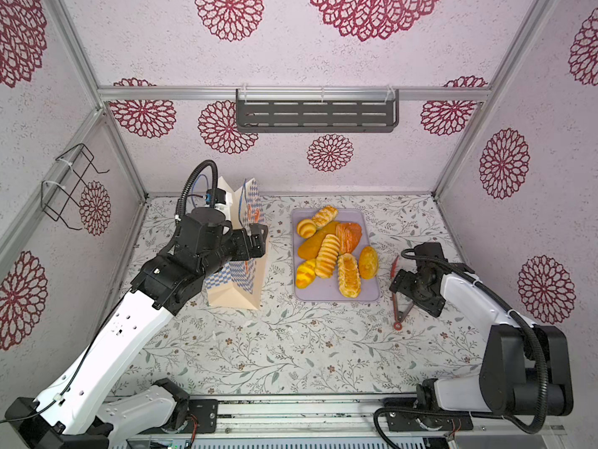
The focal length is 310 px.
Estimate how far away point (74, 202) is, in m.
0.798
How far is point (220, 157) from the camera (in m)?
1.151
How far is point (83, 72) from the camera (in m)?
0.876
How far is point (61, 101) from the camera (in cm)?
80.9
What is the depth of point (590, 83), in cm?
67.6
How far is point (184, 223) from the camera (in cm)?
48.7
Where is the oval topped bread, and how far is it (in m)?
(349, 279), 0.950 m
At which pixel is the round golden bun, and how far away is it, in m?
(368, 259), 0.989 m
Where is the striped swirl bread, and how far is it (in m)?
(325, 265), 0.972 m
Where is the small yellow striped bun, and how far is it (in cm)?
(306, 272), 97.7 cm
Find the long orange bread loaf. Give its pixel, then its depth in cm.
(309, 249), 102.2 cm
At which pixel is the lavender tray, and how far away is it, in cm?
(321, 289), 97.6 cm
